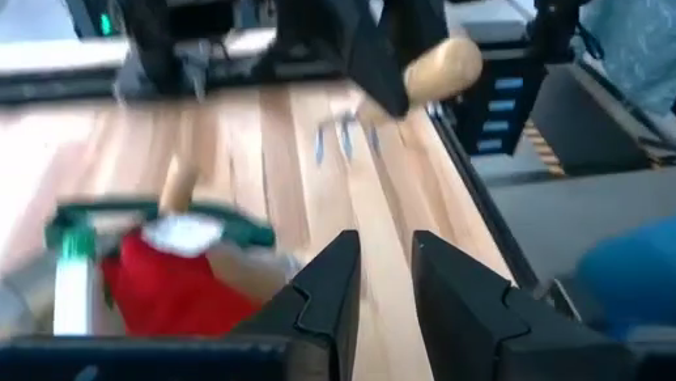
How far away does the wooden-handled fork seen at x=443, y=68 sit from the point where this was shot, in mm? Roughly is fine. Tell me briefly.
139 mm or so.
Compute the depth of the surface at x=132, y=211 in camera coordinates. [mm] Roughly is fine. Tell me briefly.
257 mm or so.
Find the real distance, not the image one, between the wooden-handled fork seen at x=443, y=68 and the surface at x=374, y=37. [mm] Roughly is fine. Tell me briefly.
40 mm or so.
